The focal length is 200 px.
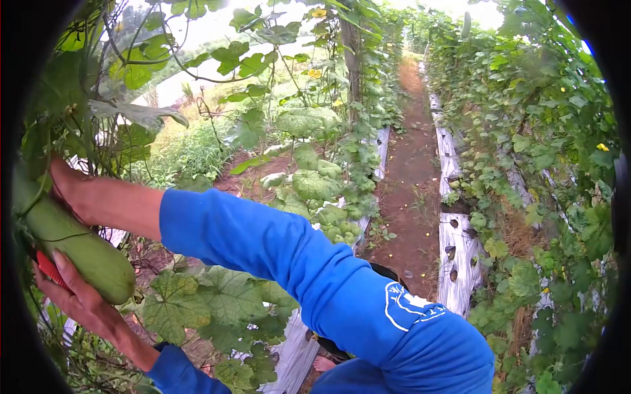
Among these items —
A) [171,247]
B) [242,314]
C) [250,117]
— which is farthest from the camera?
[250,117]

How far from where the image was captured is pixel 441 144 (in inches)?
99.26

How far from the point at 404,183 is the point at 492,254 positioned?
1.27 meters

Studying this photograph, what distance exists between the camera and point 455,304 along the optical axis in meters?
1.17

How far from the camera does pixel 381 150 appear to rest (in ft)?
8.07

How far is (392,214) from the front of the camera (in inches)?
74.15

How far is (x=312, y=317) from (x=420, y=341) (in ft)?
0.34

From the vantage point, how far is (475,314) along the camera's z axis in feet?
2.92

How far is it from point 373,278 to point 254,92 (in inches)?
26.56

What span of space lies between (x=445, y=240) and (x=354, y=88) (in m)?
1.52

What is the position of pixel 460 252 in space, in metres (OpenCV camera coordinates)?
(1.245, 0.410, 1.441)

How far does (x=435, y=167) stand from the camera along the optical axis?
2316mm

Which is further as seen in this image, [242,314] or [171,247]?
[242,314]

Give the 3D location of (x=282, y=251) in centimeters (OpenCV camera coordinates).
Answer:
(-3.6, 4.5, 19.3)

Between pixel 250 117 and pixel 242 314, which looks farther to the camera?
pixel 250 117

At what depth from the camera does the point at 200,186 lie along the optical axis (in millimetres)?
279

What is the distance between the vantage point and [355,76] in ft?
3.86

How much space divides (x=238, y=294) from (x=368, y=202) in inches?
59.15

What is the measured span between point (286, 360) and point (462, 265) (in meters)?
1.56

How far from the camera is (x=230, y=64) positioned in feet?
1.57

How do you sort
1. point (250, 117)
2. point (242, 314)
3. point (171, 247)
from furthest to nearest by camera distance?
point (250, 117) → point (242, 314) → point (171, 247)

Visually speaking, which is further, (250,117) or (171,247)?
(250,117)

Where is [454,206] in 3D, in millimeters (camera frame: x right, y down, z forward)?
(1398, 10, 1769)
